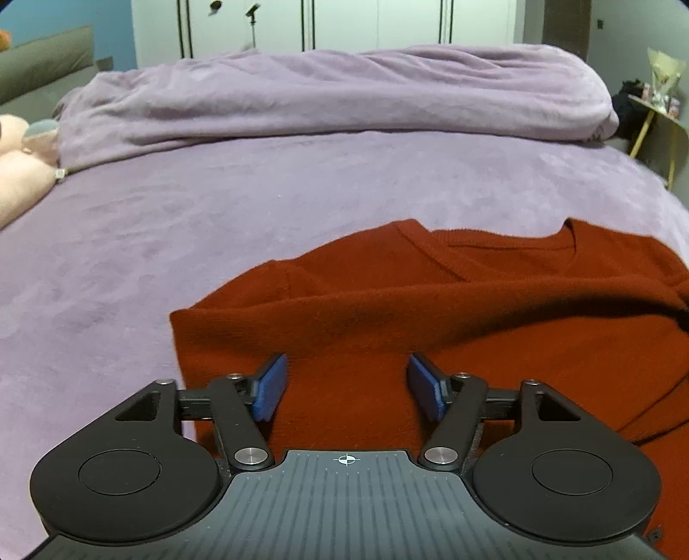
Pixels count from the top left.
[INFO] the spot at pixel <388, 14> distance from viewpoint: 131.7 cm.
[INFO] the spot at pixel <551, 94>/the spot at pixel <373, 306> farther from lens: The spot at pixel <551, 94>.
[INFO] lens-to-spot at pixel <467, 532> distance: 3.9 cm.
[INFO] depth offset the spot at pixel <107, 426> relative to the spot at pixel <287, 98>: -40.9 cm.
